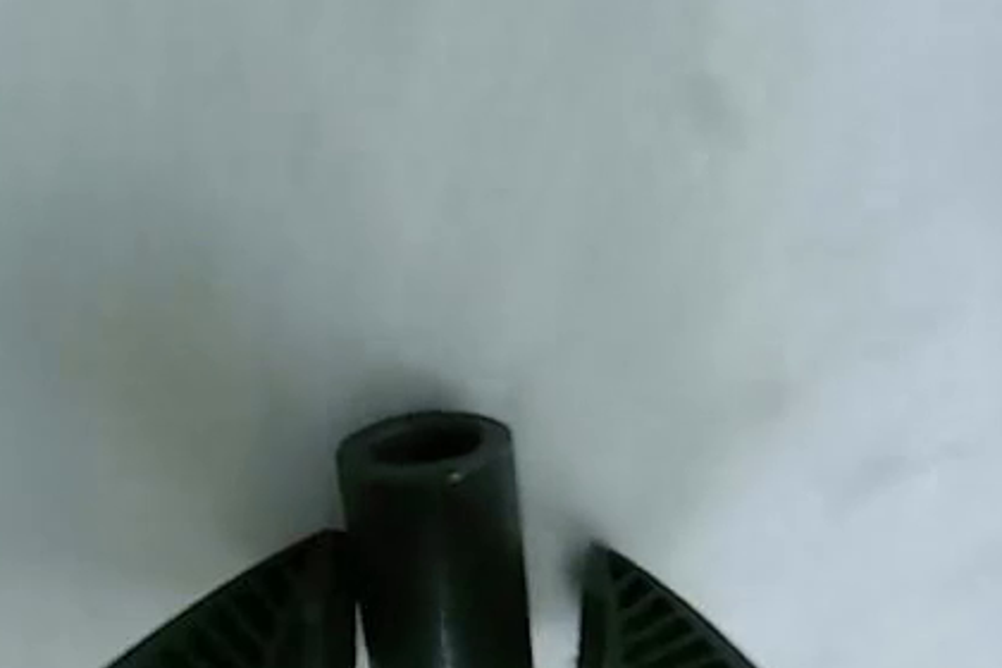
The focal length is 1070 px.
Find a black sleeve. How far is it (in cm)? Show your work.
Pixel: (442, 561)
Edges: (358, 599), (526, 582)
Size in the image = √((526 − 358)² + (599 − 582)²) = 169 px
Actual size ≈ 2.0 cm
Distance from the camera = focal length × actual size / size in the image = 1070 × 2.0 / 169 = 12.7 cm
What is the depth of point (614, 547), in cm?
14.6
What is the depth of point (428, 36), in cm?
12.1
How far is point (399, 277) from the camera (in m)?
0.132
